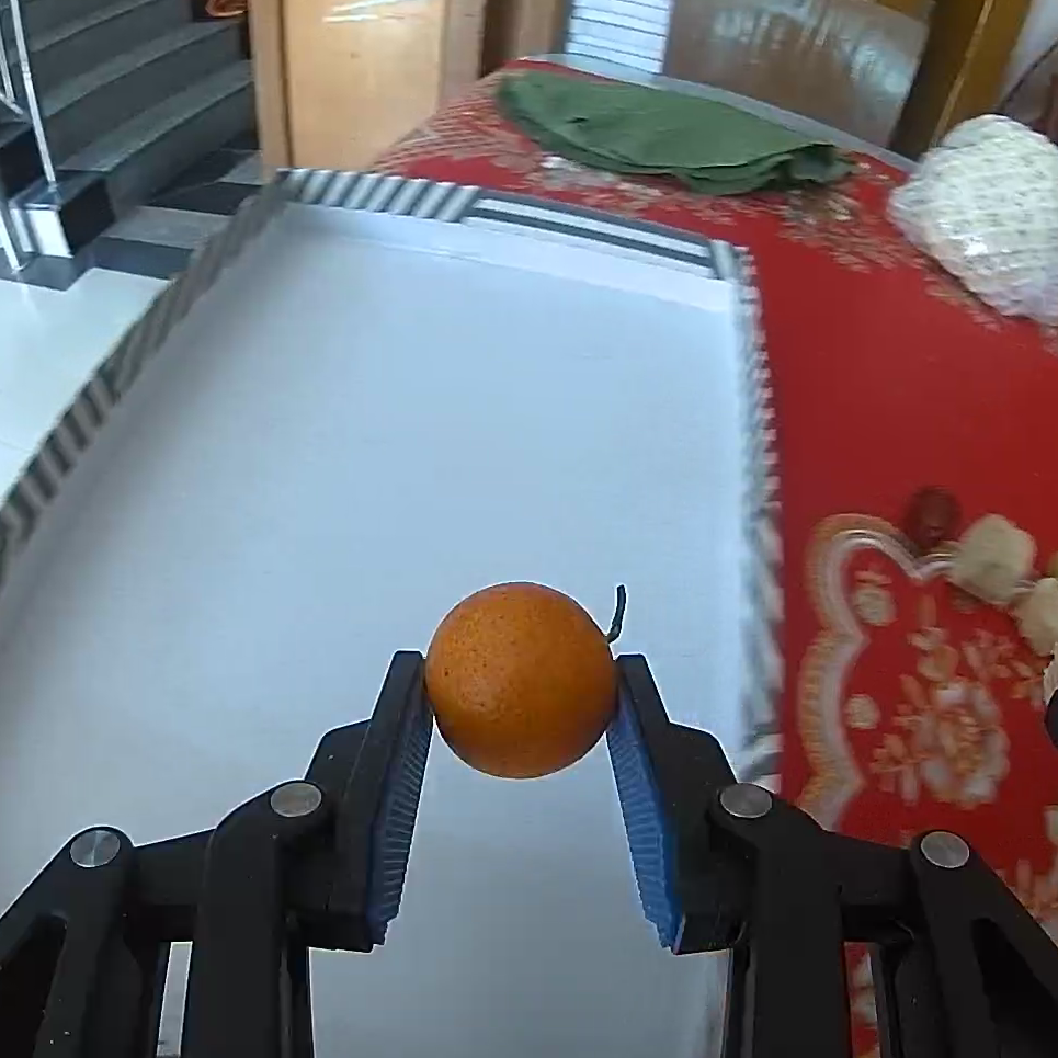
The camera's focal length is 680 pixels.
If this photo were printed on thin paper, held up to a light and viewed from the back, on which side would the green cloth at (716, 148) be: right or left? left
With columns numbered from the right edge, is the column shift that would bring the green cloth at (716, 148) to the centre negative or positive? positive
